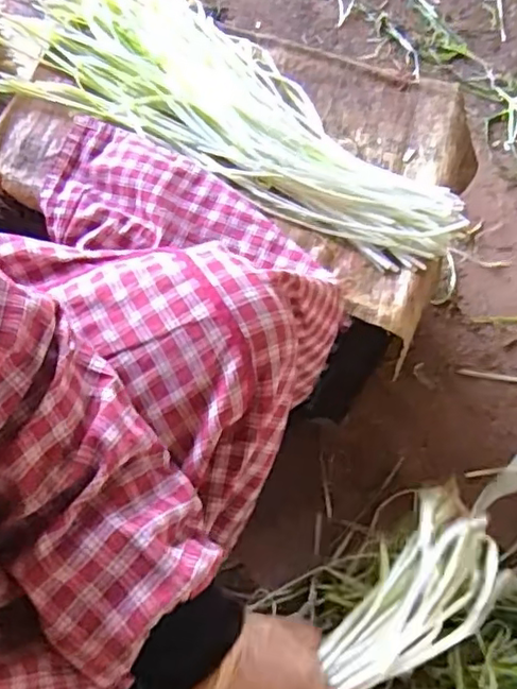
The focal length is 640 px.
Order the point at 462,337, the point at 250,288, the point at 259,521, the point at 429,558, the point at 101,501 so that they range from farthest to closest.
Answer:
the point at 462,337 → the point at 259,521 → the point at 429,558 → the point at 250,288 → the point at 101,501

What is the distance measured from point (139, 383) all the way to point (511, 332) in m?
0.698

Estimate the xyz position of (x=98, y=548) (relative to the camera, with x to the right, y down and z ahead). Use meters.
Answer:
(-0.088, 0.109, 0.358)

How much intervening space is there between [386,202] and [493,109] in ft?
2.205

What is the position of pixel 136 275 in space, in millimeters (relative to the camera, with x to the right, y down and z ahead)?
(-84, -48, 428)

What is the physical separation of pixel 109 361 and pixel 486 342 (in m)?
0.676

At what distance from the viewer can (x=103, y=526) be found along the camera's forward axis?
363 mm

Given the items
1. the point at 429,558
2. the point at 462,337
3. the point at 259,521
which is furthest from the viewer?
the point at 462,337

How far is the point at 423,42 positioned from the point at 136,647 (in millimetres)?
1198

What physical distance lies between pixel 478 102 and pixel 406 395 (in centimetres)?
60.3

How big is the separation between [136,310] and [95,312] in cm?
2.9

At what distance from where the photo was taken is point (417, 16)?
1236 millimetres

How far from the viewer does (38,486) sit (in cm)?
35.6

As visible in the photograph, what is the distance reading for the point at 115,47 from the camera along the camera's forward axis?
68.6 cm

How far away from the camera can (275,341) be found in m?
0.421

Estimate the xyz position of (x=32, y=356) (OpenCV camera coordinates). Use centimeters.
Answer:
(-12.9, 0.5, 35.9)

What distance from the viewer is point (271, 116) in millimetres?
660

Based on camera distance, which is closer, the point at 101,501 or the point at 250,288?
the point at 101,501

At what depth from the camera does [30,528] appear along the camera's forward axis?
1.230 feet

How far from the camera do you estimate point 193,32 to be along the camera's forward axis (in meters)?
0.706

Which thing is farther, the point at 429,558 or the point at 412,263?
the point at 412,263

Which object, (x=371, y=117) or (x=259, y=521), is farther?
(x=259, y=521)

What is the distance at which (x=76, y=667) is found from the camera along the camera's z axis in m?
0.368
